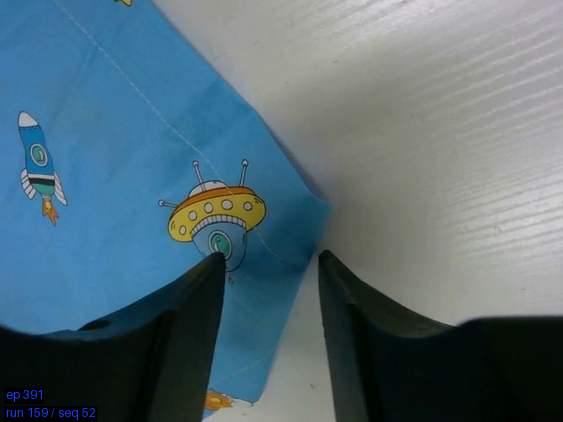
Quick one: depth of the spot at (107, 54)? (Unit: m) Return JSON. {"estimate_m": 0.141}
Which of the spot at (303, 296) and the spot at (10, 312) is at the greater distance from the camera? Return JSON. {"estimate": "spot at (10, 312)"}
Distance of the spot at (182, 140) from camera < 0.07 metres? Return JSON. {"estimate": false}
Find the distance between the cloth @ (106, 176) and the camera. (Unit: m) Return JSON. {"estimate_m": 0.166}
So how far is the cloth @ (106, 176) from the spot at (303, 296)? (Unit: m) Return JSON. {"estimate_m": 0.110}
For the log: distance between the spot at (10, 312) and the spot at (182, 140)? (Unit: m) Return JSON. {"estimate_m": 0.203}
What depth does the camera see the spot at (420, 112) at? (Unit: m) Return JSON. {"estimate_m": 0.117}
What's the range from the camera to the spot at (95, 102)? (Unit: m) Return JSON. {"estimate_m": 0.152}
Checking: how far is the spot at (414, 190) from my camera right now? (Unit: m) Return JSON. {"estimate_m": 0.128}
